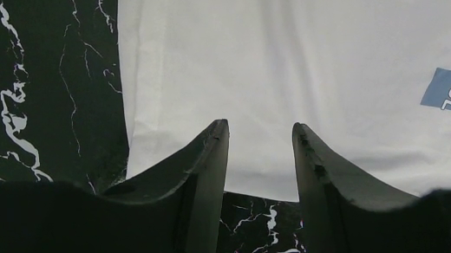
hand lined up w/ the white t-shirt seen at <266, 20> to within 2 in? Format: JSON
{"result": true}
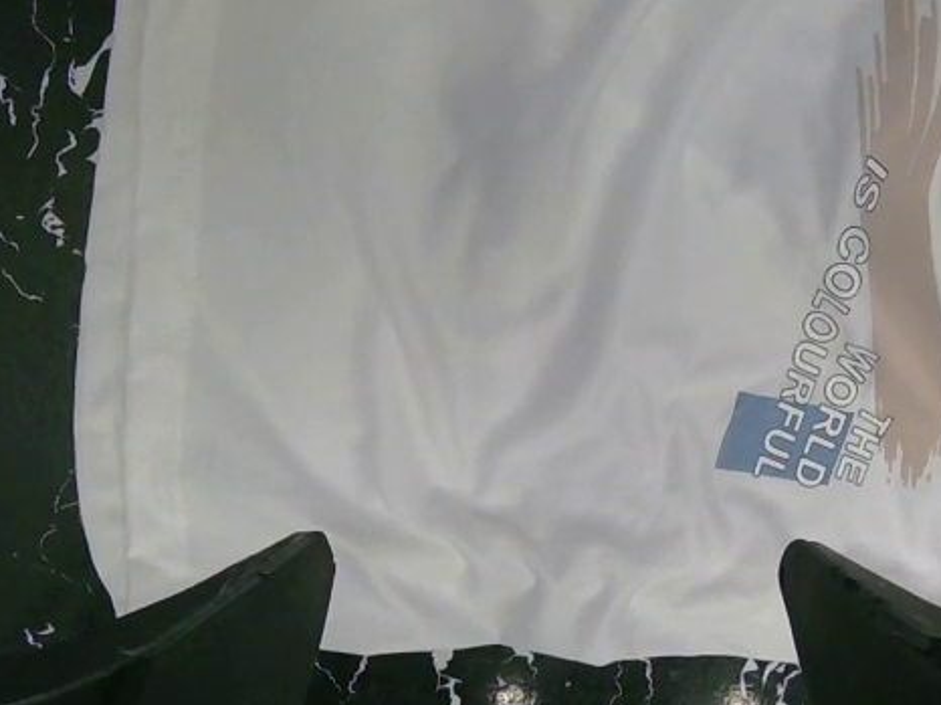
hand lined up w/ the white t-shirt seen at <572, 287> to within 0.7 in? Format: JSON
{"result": false}
